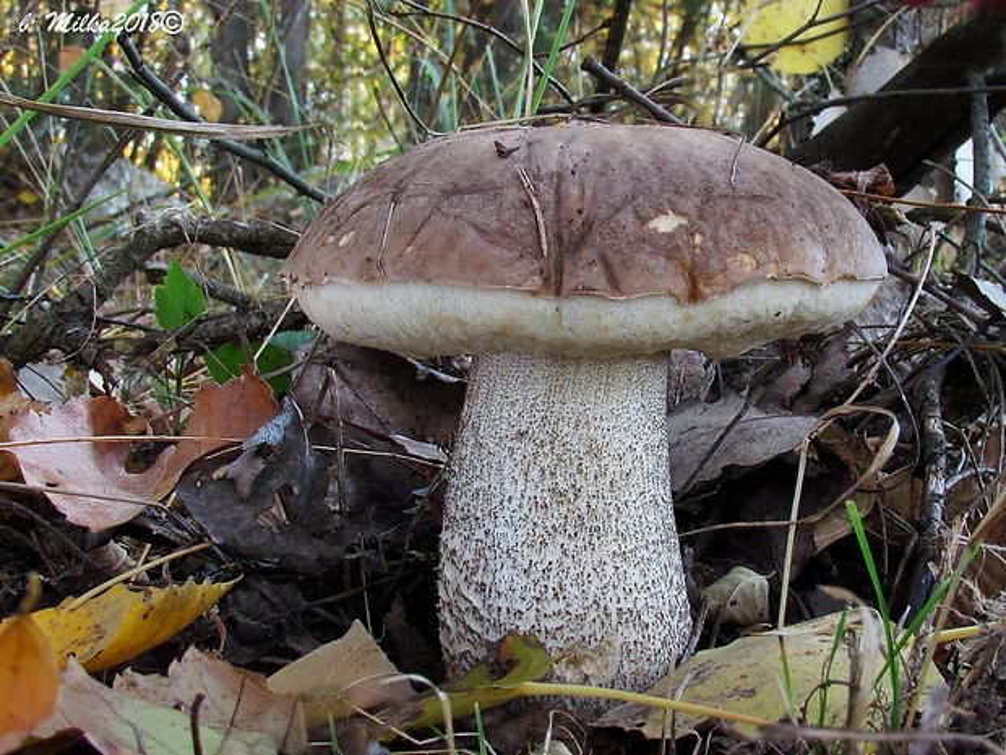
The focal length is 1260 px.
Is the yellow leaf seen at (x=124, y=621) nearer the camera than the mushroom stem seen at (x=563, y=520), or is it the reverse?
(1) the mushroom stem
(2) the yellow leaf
(2)
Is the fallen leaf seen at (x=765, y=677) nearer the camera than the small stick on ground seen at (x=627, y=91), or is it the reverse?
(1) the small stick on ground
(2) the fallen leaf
(2)
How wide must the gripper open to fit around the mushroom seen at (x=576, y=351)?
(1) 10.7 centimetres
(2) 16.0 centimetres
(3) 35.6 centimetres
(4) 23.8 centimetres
(1)
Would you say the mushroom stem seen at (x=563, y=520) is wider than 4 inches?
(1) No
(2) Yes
(1)
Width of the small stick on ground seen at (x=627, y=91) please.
0.4 centimetres
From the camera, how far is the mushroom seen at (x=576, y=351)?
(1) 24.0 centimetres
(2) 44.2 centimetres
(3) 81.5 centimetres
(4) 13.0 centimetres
(1)
